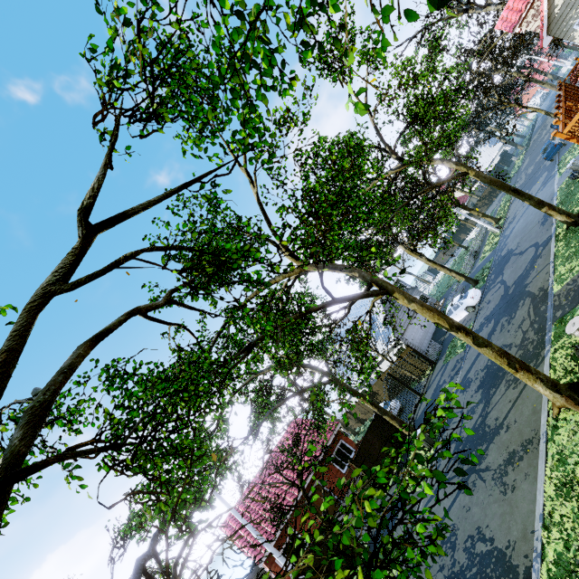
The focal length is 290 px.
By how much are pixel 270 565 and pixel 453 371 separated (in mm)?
17047

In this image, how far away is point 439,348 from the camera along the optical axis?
24.6m

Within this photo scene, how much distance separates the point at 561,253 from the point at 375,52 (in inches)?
663

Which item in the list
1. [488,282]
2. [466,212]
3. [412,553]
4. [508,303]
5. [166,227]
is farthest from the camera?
[466,212]

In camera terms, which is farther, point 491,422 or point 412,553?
point 491,422

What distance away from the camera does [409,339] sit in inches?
1072

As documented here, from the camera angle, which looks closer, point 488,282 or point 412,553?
point 412,553

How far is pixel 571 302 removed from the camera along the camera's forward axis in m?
11.7

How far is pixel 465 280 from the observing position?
27078mm

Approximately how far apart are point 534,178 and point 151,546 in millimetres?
43206

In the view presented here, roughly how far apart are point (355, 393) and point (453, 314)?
39.7 feet

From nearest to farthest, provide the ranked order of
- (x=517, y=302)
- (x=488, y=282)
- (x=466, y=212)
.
(x=517, y=302)
(x=488, y=282)
(x=466, y=212)

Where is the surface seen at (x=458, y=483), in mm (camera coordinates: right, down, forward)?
(2032, 2337, 3486)

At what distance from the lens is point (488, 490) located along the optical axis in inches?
383

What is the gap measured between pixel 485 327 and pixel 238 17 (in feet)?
69.7

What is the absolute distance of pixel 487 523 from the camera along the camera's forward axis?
8977 millimetres

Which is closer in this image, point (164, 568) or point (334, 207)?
point (164, 568)

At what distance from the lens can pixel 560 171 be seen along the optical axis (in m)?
23.8

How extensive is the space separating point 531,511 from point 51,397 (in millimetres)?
11645

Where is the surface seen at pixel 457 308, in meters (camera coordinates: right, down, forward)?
(14.05, 1.63, 24.23)

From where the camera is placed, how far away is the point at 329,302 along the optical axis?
10820mm

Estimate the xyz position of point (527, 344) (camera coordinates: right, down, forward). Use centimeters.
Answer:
(1068, 245, 1297)

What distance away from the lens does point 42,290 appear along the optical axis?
3648 mm
